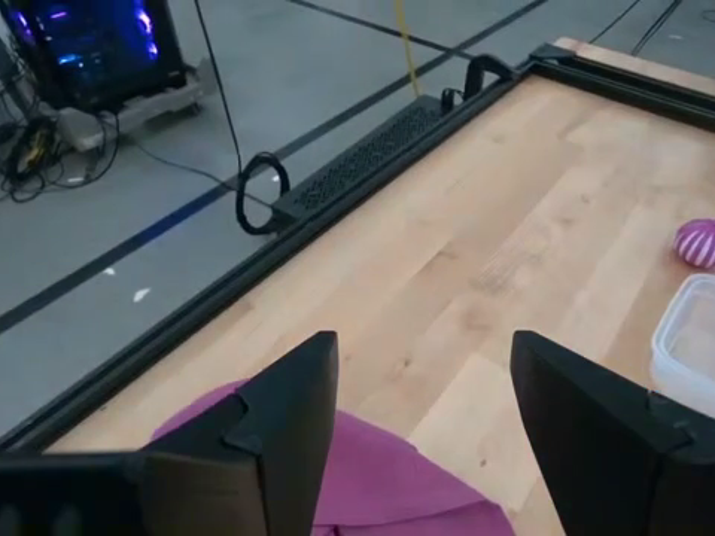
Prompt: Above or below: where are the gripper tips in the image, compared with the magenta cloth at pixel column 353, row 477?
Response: In the image, the gripper tips are above the magenta cloth at pixel column 353, row 477.

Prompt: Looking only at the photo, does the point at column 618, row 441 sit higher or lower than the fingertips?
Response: In the photo, the point at column 618, row 441 appears lower than the fingertips.

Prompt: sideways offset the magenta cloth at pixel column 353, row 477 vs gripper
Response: 0.032 m to the left, approximately.

